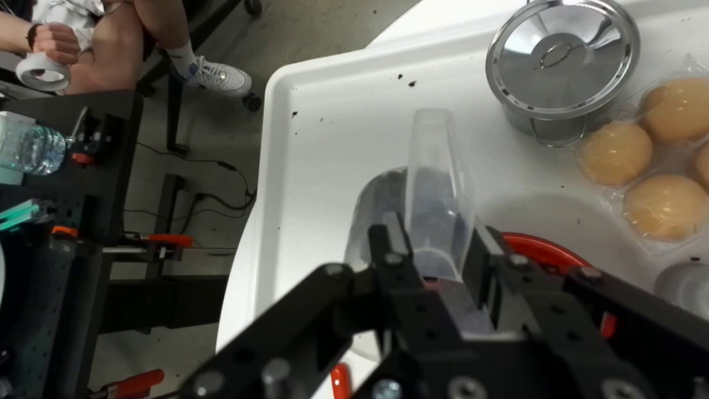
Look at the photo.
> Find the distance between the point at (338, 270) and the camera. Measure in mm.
119 millimetres.
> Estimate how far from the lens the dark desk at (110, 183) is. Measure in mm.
477 millimetres.
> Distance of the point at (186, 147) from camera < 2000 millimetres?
Yes.
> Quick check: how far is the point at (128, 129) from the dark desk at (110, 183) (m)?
0.068 metres.
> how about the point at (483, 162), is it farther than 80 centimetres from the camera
No.
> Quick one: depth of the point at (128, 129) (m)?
0.484 metres.
